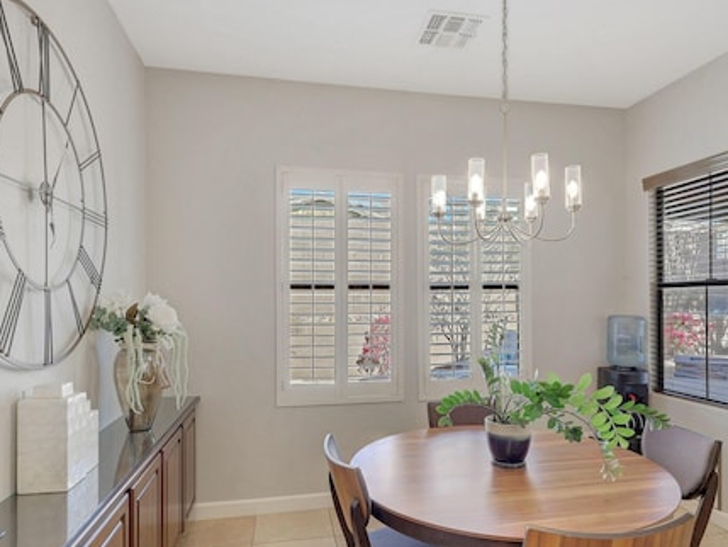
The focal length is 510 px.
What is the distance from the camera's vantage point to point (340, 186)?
3.72 metres

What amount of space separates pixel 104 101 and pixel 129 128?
17.6 inches

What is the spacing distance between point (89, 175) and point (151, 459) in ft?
4.49

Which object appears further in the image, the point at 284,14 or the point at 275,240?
the point at 275,240

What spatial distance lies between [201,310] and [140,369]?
1115 millimetres

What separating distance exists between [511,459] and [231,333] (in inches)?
85.3

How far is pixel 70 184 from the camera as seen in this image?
230cm

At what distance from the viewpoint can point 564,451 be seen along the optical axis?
7.69 ft

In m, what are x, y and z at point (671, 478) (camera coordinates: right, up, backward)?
(1.25, -0.83, -1.94)

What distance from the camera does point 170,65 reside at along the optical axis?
3581 mm

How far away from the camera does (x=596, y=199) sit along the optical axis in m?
4.14

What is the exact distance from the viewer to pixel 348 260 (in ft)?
12.1

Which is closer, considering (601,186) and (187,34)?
(187,34)

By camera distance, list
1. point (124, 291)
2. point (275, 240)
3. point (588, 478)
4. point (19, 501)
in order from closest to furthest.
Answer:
1. point (19, 501)
2. point (588, 478)
3. point (124, 291)
4. point (275, 240)

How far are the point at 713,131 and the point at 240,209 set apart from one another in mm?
3261

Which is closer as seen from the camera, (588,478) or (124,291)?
(588,478)

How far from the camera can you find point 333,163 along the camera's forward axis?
3.75m

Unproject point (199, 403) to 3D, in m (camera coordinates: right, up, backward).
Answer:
(-1.11, -0.89, -3.46)

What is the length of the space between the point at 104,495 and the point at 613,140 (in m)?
4.30

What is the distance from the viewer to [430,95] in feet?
12.9

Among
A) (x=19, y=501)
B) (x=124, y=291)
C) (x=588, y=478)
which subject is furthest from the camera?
(x=124, y=291)

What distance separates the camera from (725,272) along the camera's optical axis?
322 cm

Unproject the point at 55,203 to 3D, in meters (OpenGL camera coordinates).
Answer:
(-1.24, 0.28, -2.12)
